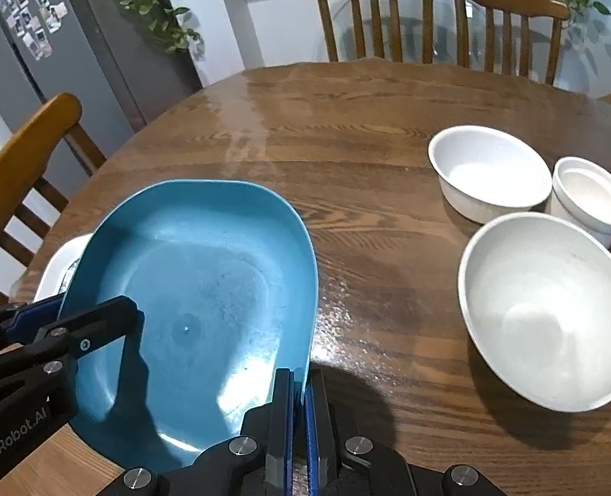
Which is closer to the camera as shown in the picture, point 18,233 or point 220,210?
point 220,210

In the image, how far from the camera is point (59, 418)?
0.073 metres

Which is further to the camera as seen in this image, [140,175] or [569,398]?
[140,175]

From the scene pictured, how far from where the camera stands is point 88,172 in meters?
1.314

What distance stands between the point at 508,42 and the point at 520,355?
3.887 feet

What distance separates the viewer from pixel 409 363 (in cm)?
21.3

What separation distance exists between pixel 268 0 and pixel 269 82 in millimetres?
951

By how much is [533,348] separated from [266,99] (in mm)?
484

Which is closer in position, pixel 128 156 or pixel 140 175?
pixel 140 175

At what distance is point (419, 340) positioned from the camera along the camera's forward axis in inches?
8.75

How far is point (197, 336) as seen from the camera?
141mm

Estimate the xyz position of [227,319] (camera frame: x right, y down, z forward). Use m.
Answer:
(-0.034, 0.031, 0.143)

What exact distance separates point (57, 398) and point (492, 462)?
0.228 metres

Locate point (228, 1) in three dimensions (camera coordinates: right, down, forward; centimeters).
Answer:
(-28.3, -97.5, 105.9)

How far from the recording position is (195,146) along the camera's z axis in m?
0.448

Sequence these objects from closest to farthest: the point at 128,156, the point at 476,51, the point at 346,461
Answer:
1. the point at 346,461
2. the point at 128,156
3. the point at 476,51

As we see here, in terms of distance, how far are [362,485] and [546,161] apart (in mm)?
410

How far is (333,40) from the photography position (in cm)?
103.5

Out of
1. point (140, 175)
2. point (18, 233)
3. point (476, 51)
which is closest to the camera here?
point (140, 175)

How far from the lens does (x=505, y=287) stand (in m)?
0.216

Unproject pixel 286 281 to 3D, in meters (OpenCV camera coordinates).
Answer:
(-0.008, 0.014, 0.147)

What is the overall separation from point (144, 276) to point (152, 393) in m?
0.058

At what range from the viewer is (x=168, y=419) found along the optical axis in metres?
0.127
